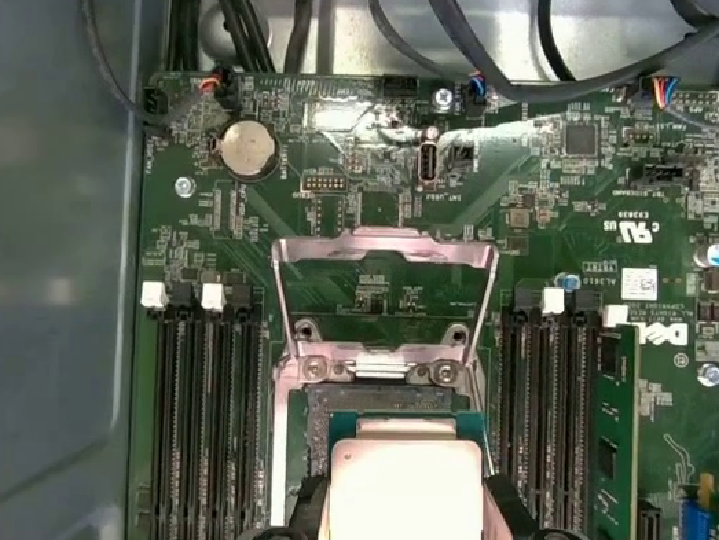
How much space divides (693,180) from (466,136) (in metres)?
0.085

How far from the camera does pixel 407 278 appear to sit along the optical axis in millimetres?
200

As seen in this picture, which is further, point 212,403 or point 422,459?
point 212,403

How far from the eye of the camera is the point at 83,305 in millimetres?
172

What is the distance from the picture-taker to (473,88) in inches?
7.35

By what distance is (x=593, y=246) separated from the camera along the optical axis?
19.8cm

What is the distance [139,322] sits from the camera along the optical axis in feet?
0.652

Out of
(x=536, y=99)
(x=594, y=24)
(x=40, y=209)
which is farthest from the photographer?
(x=594, y=24)

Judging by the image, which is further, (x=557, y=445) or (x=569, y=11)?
(x=569, y=11)

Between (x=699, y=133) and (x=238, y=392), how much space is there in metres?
0.195

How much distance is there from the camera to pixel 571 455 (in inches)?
7.54

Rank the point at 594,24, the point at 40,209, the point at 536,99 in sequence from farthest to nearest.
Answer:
the point at 594,24 > the point at 536,99 > the point at 40,209

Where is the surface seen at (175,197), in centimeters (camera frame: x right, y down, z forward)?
(-6.8, -2.7, 20.4)

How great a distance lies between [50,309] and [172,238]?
0.057 metres

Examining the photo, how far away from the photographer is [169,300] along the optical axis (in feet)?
0.612

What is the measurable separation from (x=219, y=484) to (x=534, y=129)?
173mm

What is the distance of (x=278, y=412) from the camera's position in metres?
0.197

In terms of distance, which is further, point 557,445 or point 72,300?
point 557,445

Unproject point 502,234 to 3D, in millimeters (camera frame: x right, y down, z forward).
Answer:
(53, -13, 200)

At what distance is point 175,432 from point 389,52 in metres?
0.167

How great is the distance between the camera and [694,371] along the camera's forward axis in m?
0.195

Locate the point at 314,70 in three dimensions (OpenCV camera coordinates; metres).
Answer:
(-0.018, -0.080, 0.220)

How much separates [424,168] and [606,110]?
0.074m
